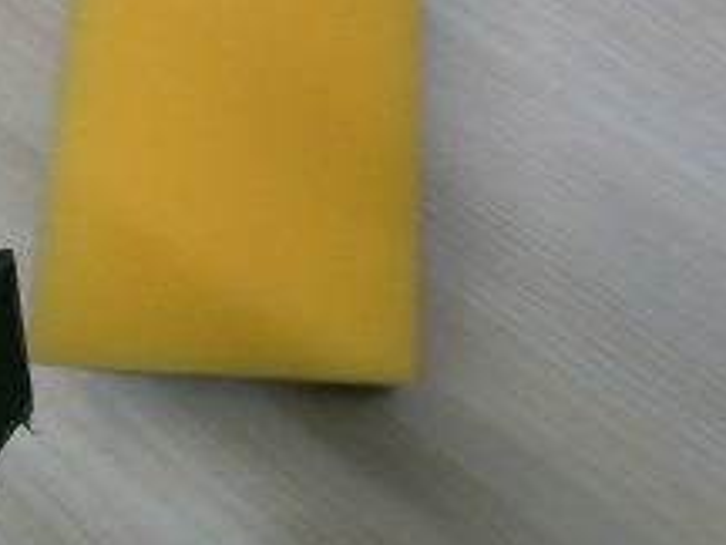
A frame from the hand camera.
**Question:** I need the actual distance from pixel (x=371, y=513) to the sponge at (x=233, y=105), not the on-screen one.
**Answer:** 8.7 cm

**Question:** Say which is more distant from the camera: the sponge at (x=233, y=105) or pixel (x=670, y=75).
**Answer:** pixel (x=670, y=75)

**Question:** distance from camera to pixel (x=58, y=536)?
**Answer:** 15.3 cm

**Question:** As seen in the photo, which lies farther from the camera: pixel (x=472, y=365) or pixel (x=226, y=338)?
**Answer:** pixel (x=472, y=365)

**Question:** Which is closer to where the photo was taken from, pixel (x=371, y=513) or pixel (x=391, y=112)?
**Answer:** pixel (x=391, y=112)

